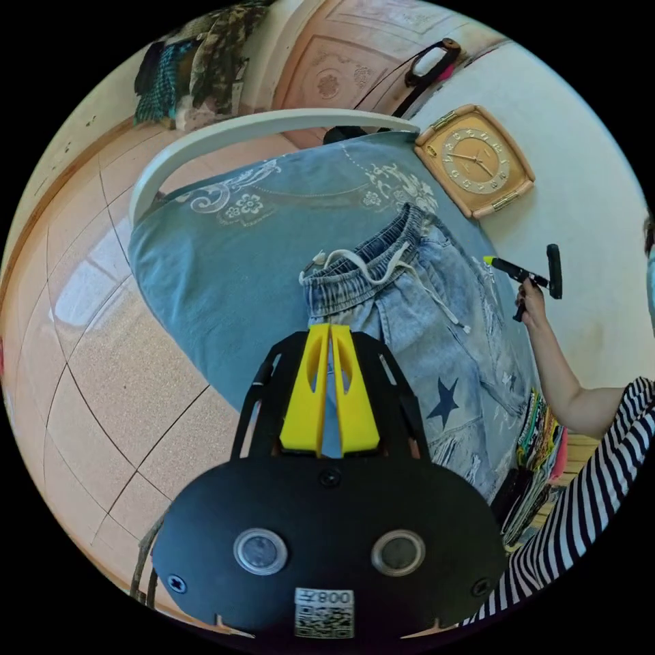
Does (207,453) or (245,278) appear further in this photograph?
(207,453)

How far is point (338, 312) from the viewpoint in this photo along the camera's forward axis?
0.755 ft

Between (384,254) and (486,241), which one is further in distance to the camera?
(486,241)

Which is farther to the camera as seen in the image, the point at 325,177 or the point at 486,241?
the point at 486,241

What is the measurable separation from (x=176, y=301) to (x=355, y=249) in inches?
9.61

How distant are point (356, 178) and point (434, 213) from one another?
240 mm

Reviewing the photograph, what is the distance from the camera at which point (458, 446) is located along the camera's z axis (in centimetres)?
30.7

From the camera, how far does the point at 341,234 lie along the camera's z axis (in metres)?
0.267

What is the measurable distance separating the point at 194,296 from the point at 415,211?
0.404 meters

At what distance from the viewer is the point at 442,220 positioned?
40.8 centimetres

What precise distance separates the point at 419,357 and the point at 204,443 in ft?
2.435

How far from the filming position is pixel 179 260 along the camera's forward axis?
0.170 m

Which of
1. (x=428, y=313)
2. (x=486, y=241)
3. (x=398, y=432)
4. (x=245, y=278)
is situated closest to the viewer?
(x=398, y=432)

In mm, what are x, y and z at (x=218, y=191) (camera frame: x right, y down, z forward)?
(-159, -199, 197)

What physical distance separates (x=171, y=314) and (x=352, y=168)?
0.414 metres

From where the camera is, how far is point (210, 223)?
0.189 metres

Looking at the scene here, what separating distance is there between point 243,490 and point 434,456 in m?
0.365

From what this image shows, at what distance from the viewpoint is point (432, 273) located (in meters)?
0.311

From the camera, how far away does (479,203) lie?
0.446 meters

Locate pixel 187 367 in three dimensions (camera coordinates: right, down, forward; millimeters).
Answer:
(-517, 125, 569)

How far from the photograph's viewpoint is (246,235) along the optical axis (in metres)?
0.210

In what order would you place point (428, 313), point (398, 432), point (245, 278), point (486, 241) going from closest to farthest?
point (398, 432) → point (245, 278) → point (428, 313) → point (486, 241)

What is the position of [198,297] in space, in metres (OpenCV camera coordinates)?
(-0.146, -0.038, 0.178)
